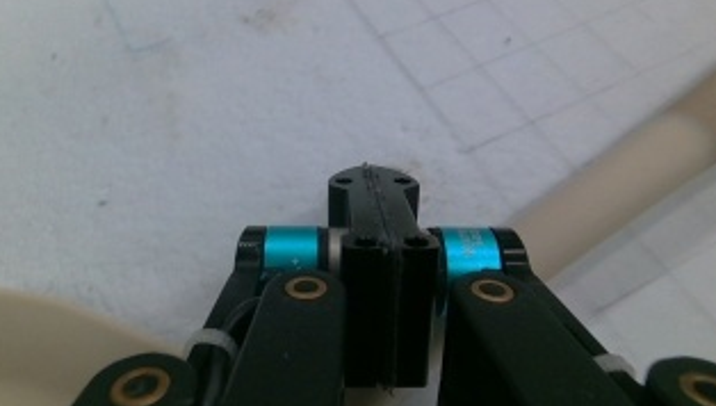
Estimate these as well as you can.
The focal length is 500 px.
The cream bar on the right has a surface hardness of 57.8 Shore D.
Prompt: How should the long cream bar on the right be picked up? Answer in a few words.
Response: Grip firmly across its sides

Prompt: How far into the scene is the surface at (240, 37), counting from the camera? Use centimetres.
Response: 14.8 centimetres.

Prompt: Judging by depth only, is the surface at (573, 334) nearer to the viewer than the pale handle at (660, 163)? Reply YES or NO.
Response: YES.

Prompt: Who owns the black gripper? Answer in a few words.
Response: Can't tell from the photo

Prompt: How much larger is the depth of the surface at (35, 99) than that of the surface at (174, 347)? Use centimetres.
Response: 4.1 centimetres.

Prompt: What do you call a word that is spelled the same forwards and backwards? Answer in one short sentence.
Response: It is called a palindrome.

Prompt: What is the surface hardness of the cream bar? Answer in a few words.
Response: 57.8 Shore D

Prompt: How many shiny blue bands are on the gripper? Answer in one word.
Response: Two

